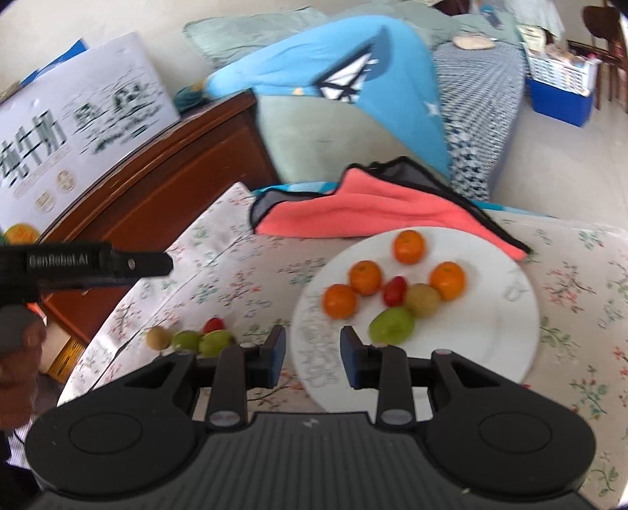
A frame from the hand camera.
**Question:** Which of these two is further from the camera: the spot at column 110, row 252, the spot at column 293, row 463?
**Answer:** That would be the spot at column 110, row 252.

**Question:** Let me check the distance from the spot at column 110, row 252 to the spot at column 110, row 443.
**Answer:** Somewhere around 13.4 cm.

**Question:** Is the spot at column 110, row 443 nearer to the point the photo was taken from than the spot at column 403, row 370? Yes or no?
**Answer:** Yes.

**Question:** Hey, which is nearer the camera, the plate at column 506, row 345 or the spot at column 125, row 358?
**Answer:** Closer: the plate at column 506, row 345

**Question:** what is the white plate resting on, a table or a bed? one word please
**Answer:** table

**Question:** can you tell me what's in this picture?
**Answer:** a black gripper reaches toward a white plate of small orange, red and green fruit-like items on a floral tablecloth, with a few more pieces to the left, a coral and black cloth behind, and a bed in the background.

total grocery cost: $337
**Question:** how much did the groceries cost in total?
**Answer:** $337

